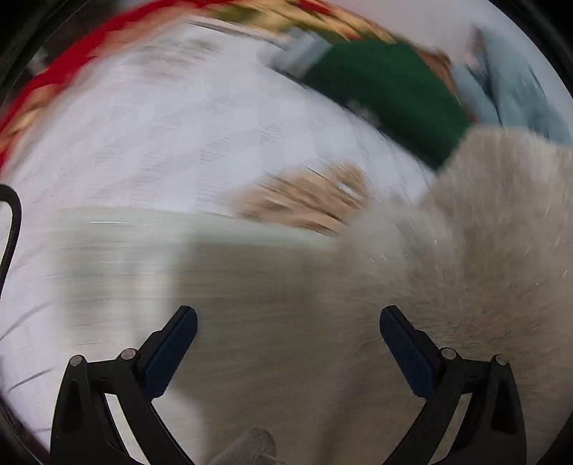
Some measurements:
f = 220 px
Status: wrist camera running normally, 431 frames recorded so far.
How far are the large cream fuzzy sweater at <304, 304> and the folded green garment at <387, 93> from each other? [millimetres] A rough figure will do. 291
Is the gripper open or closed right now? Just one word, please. Open
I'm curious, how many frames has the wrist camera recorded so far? The wrist camera has recorded 431 frames so far.
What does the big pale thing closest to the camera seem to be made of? It seems to be made of soft, fuzzy fabric.
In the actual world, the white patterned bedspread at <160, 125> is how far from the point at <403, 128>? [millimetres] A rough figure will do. 318
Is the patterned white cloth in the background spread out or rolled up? Spread out
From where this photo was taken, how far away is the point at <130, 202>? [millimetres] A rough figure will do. 145
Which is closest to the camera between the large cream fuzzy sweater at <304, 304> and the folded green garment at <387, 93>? large cream fuzzy sweater
